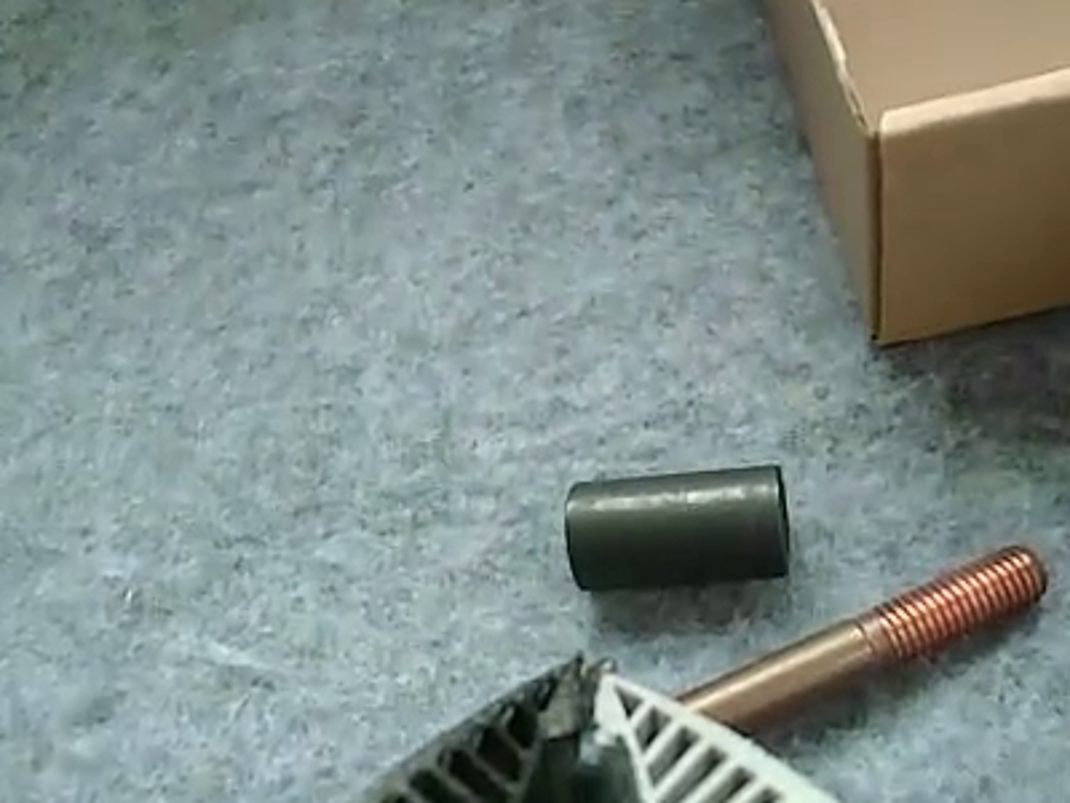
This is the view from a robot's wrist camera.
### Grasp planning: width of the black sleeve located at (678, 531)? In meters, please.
0.017 meters

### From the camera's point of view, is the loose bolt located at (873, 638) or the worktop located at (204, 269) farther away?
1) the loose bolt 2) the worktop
2

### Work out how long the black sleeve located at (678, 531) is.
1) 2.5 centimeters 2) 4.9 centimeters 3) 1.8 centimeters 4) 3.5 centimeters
4

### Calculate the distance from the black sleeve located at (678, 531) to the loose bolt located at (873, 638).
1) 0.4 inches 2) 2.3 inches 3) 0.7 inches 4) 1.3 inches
4

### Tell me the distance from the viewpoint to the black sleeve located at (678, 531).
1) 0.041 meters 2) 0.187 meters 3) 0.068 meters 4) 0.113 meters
2

